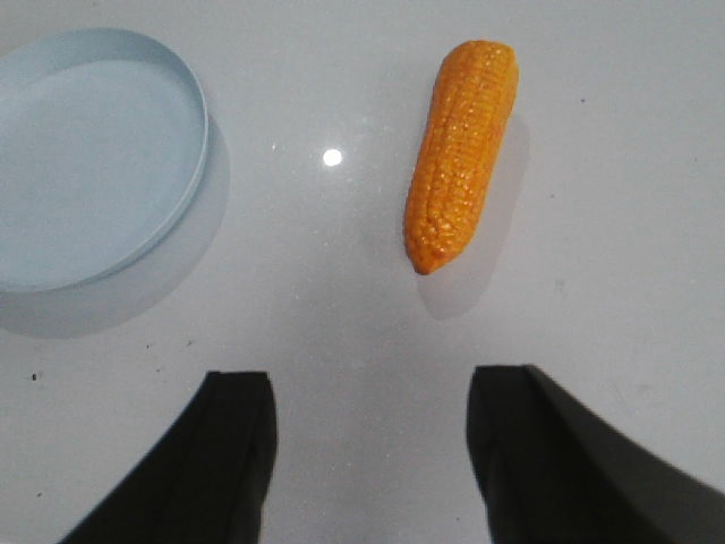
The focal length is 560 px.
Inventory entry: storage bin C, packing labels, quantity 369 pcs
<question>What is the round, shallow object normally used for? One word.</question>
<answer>Serving</answer>
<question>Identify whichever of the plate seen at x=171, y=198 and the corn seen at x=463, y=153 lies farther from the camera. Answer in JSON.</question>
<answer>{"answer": "plate"}</answer>
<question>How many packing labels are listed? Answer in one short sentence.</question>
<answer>The entry lists 369 pcs of packing labels.</answer>
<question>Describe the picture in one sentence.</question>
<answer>An orange toy-like ear of corn and a pale blue plate lie on a speckled grey-white surface, with two dark gripper fingers at the bottom edge.</answer>
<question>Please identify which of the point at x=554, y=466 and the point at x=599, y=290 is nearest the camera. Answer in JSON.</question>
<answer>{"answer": "point at x=554, y=466"}</answer>
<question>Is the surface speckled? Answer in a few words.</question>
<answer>Yes, with small dark specks.</answer>
